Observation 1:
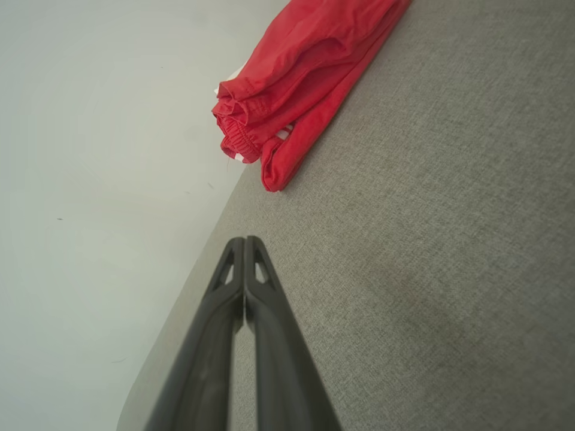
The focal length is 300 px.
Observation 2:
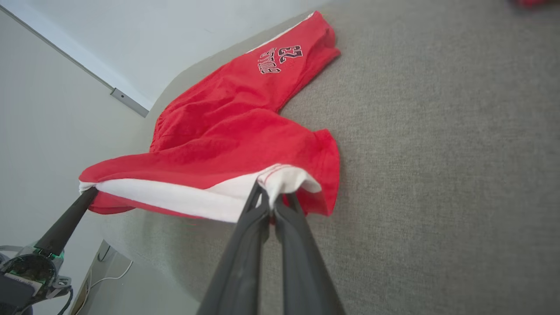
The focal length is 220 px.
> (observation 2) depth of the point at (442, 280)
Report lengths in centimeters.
approx. 9.4 cm
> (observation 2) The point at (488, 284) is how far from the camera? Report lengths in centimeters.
approx. 8.5 cm
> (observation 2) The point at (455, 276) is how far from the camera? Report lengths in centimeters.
approx. 9.2 cm
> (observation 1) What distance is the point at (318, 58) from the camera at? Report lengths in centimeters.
approx. 21.9 cm
